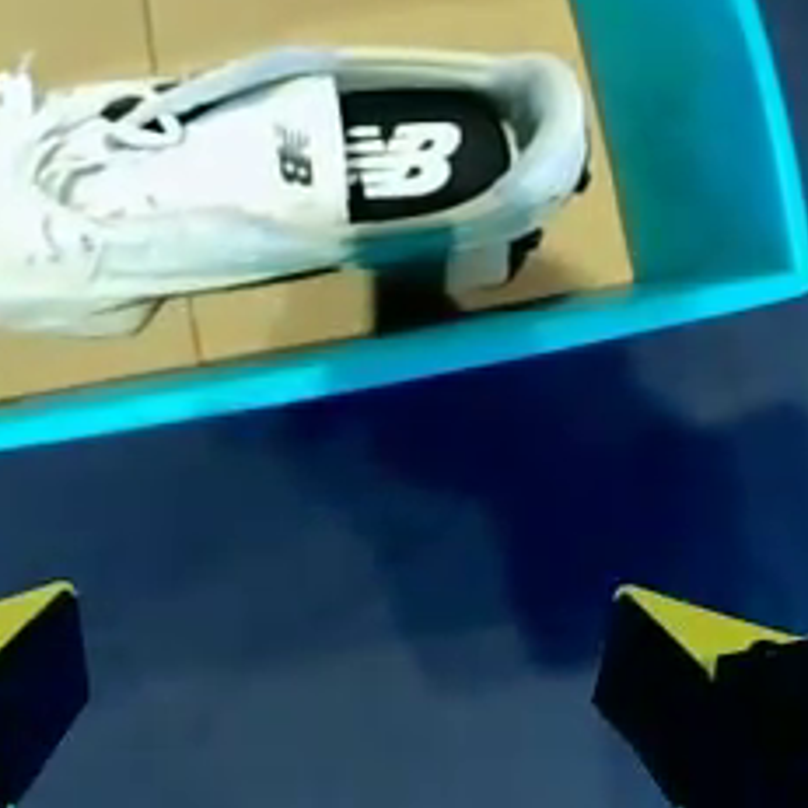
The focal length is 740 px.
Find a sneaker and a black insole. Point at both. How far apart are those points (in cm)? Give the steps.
Sneaker: at (68, 208), depth ≈ 24.9 cm
Black insole: at (424, 152), depth ≈ 28.9 cm
Difference across the image ≈ 13.4 cm
Depth difference = 28.9 − 24.9 = 4.0 cm
Straight-line distance = √(difference across the image² + depth difference²) = √(13.4² + 4.0²) = 14.0 cm
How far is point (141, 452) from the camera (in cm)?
33.9
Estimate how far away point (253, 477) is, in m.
0.340
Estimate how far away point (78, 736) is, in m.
0.341
